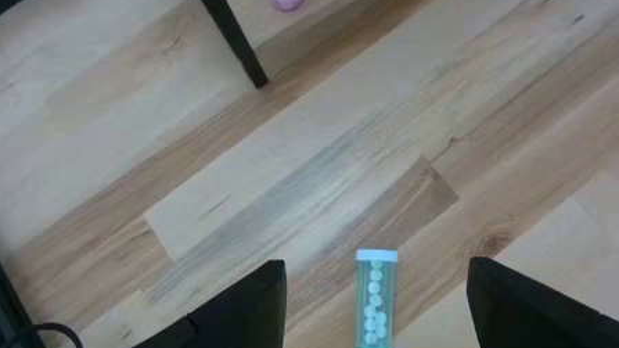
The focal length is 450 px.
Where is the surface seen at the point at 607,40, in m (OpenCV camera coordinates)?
(0.219, -0.098, 0.321)

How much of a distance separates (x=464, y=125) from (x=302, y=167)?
0.12 meters

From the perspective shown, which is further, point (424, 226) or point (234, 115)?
point (234, 115)

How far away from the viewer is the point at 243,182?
32.9 centimetres

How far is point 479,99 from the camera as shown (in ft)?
1.05

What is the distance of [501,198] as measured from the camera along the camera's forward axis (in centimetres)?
29.9

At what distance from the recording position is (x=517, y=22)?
33.5 cm

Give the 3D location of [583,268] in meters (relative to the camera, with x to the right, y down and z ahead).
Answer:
(0.179, 0.061, 0.278)

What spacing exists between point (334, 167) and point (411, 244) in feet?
0.25

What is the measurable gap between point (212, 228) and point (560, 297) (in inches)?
10.63

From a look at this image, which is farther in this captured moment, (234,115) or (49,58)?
(49,58)

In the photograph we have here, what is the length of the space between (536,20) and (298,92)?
0.614 feet

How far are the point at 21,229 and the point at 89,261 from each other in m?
0.06

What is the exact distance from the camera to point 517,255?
0.940ft

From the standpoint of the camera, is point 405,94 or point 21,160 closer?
point 405,94

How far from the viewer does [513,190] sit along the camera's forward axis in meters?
0.30

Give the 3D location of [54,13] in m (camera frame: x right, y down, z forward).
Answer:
(-0.214, -0.135, 0.397)

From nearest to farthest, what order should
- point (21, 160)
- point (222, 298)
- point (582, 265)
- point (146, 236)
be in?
point (222, 298)
point (582, 265)
point (146, 236)
point (21, 160)

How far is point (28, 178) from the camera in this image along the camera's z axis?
355 mm

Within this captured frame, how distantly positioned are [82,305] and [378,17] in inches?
11.99

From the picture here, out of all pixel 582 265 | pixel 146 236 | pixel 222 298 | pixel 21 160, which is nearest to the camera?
pixel 222 298

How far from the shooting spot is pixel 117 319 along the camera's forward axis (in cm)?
31.3

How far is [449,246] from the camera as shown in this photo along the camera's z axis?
0.967 ft
